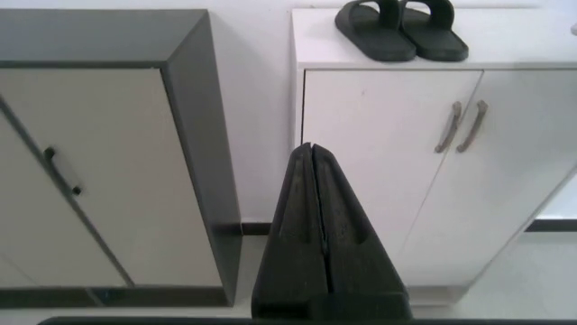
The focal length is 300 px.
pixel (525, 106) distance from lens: 50 cm
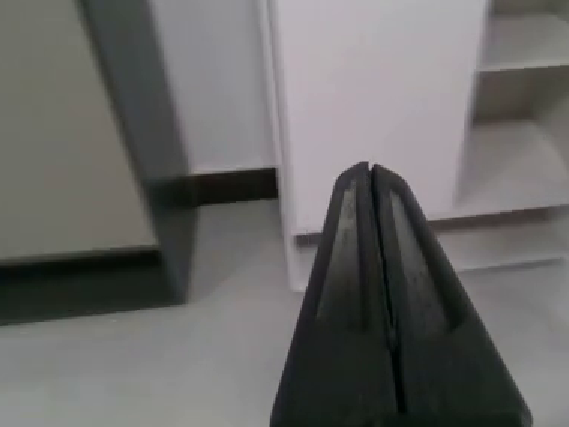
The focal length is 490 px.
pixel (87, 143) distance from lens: 68 cm
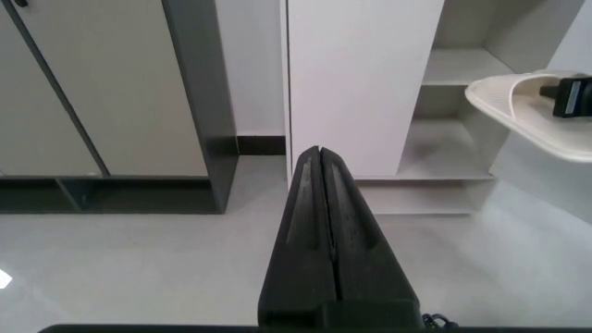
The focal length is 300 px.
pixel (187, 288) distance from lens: 75 cm
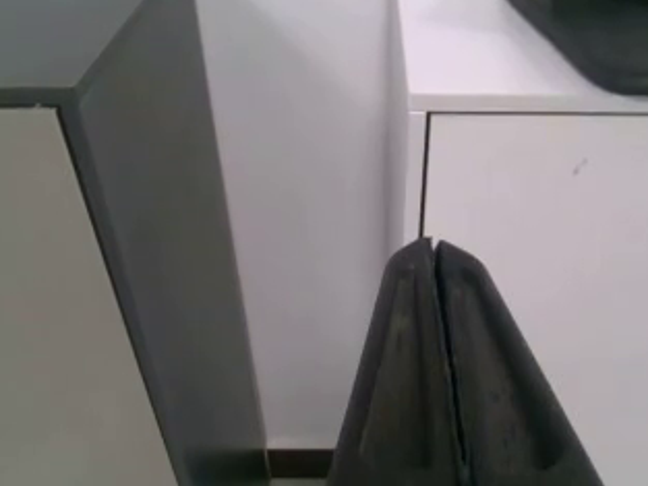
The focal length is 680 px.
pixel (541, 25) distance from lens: 46 cm
